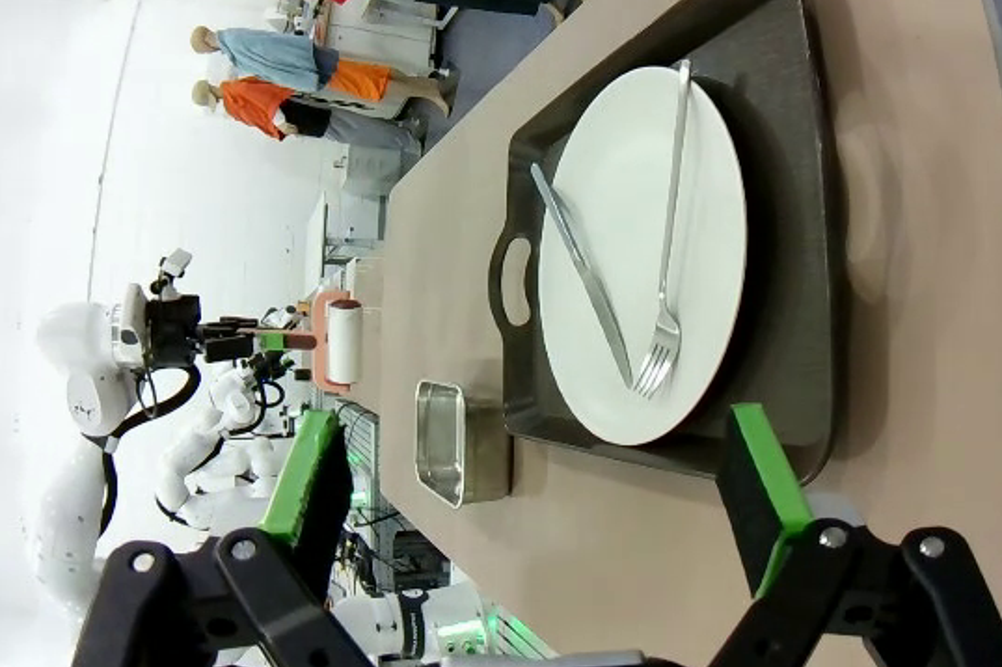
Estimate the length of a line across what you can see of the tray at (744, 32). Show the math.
True span ~ 29.6 cm
Opposite edges: (666, 13), (666, 468)
Span in pixels = 468 - 13 = 455 px
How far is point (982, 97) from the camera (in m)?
0.250
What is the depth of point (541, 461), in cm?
60.7
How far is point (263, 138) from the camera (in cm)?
451.9
